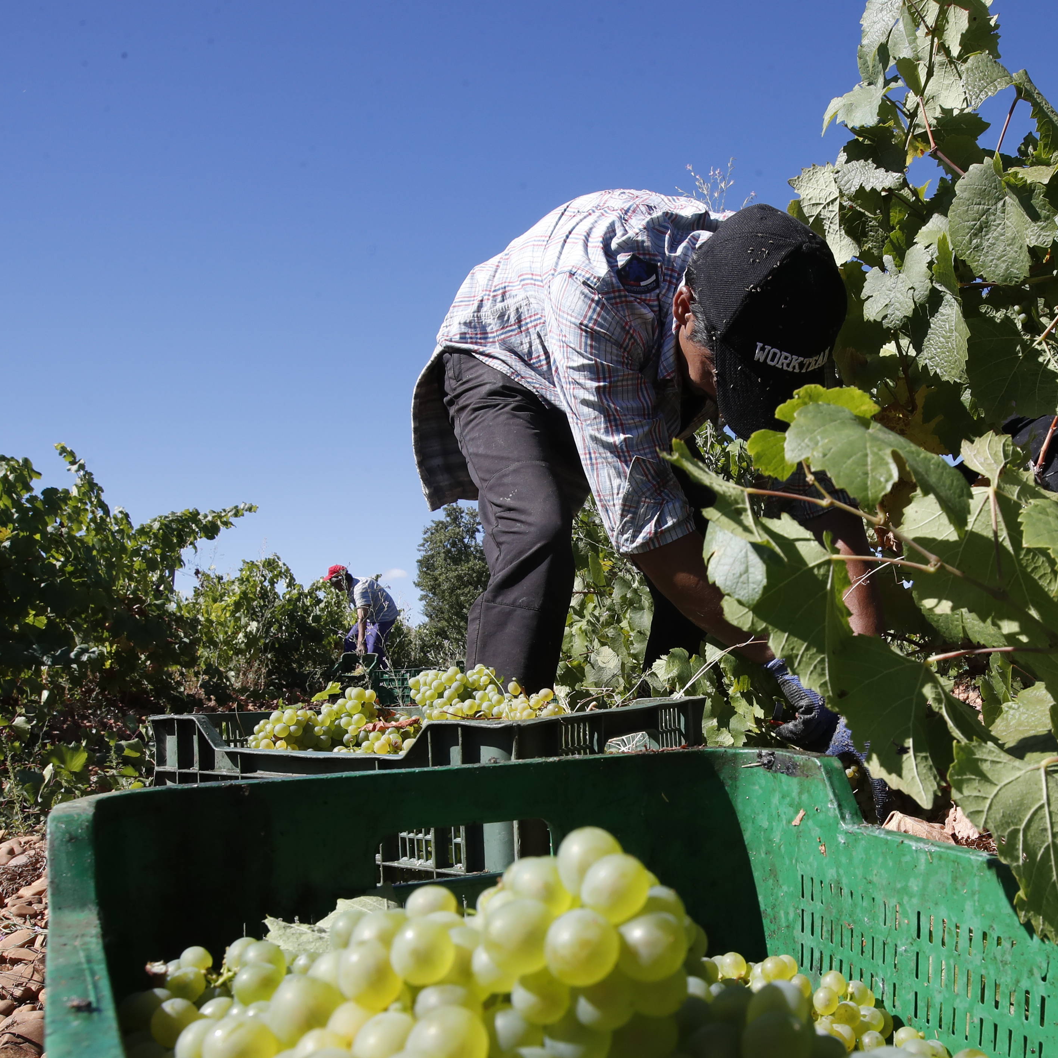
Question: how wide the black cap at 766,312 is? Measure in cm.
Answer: 15.0

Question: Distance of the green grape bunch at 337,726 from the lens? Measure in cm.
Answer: 150.3

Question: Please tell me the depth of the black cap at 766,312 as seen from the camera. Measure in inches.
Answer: 52.9

